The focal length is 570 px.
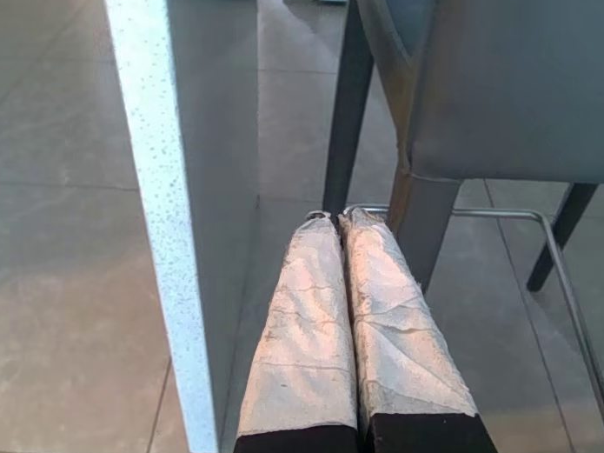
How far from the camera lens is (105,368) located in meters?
0.835

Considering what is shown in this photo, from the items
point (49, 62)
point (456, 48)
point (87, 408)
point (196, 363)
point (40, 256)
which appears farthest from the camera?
point (49, 62)

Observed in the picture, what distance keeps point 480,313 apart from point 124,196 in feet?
2.376

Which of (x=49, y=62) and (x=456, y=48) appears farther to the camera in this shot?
(x=49, y=62)

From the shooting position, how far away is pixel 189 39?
0.421 m

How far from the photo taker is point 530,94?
1.044ft

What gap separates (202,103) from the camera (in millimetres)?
481

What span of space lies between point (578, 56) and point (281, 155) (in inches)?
40.09

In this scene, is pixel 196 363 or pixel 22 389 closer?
pixel 196 363

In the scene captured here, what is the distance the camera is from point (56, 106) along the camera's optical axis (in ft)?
4.670

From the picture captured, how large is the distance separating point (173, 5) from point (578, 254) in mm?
974

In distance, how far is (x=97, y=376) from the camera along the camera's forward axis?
823 mm

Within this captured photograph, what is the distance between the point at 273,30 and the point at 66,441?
4.653 ft

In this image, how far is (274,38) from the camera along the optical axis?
1.765 meters

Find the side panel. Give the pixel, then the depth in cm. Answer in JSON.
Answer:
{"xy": [157, 205], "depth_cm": 44.9}

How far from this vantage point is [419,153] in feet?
1.167

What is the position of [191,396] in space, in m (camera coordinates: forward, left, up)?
(0.646, 0.129, -0.198)

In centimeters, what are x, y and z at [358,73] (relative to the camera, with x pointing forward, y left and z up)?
(72.2, -7.0, 19.0)
